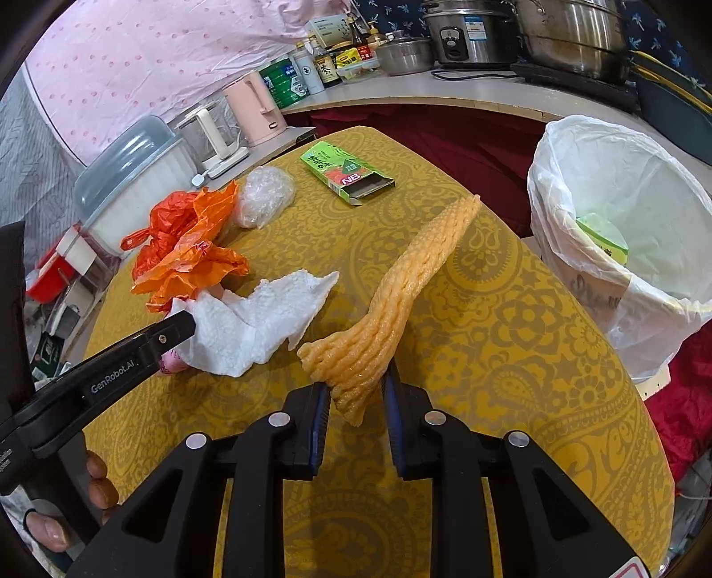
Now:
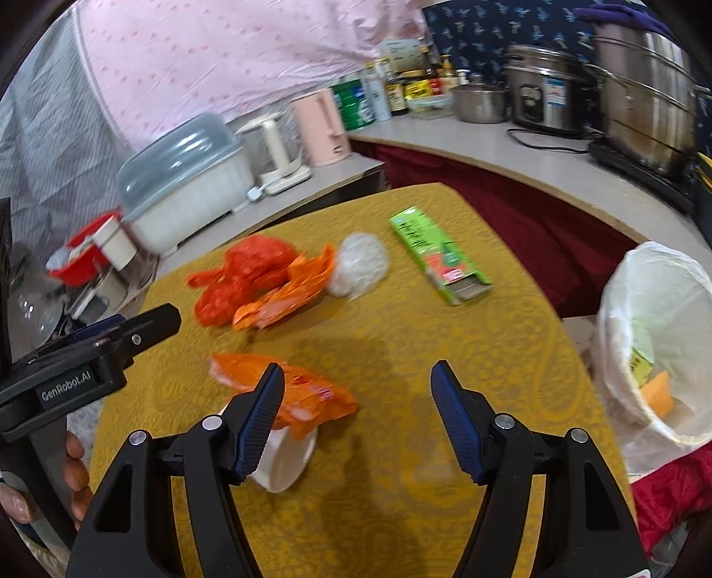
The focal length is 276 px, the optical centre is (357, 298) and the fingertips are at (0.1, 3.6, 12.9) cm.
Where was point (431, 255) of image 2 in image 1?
[331, 171]
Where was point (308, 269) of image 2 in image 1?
[210, 202]
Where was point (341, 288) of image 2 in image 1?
[249, 218]
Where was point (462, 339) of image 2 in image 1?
[361, 231]
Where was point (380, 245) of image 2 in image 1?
[283, 175]
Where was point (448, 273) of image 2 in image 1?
[345, 178]
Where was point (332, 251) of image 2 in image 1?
[235, 186]
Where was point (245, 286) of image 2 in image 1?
[170, 240]
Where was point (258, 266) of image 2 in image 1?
[177, 216]
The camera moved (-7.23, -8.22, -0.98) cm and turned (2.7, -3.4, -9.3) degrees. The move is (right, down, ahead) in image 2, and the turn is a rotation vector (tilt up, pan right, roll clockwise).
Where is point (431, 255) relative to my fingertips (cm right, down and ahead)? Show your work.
In image 1: (331, 171)
Lens distortion: too large to triangulate
Estimated depth: about 30.1 cm
Right of the camera: about 8.3 cm
Down from the camera: about -4.8 cm
From the fingertips = (right, down, depth) - fingertips = (8.3, -4.8, 30.1) - (0.1, 3.6, 12.9) = (8.2, -8.4, 17.2) cm
Would the fingertips close on that exact spot? no
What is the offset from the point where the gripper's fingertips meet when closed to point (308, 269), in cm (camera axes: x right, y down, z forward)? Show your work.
In image 1: (210, 202)
Lens distortion: too large to triangulate
Estimated depth: about 26.8 cm
Right of the camera = (x - centre x) * depth / focal length = (308 - 357) * 26.8 / 276 = -4.8 cm
Down from the camera = (y - centre y) * depth / focal length = (269 - 298) * 26.8 / 276 = -2.8 cm
From the fingertips = (right, down, depth) - fingertips = (-4.8, -2.8, 26.8) - (0.1, 3.6, 12.9) = (-4.9, -6.4, 13.9) cm
Would the fingertips close on that exact spot? no
